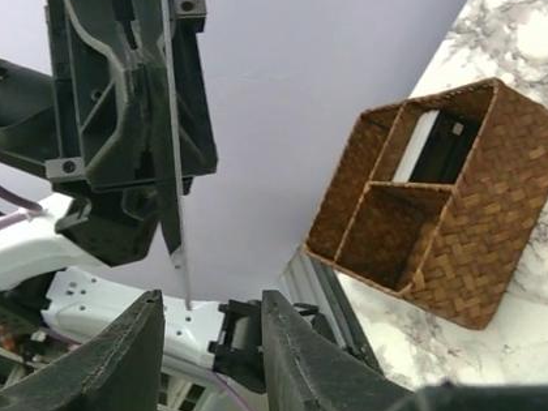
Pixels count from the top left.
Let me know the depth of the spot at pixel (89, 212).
346 millimeters
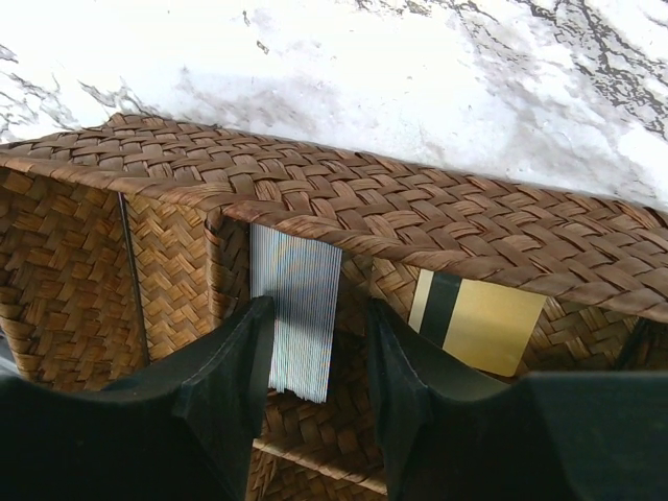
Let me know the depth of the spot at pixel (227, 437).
92 millimeters
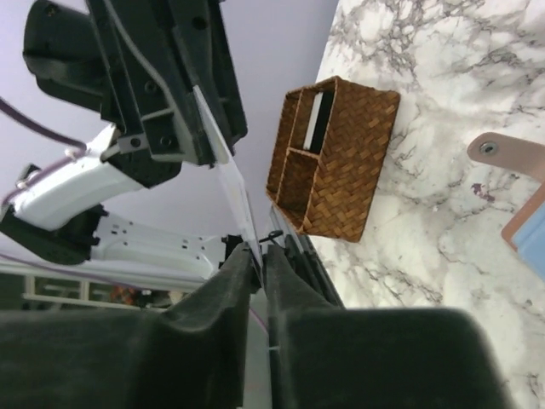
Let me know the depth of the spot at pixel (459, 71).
300 millimeters
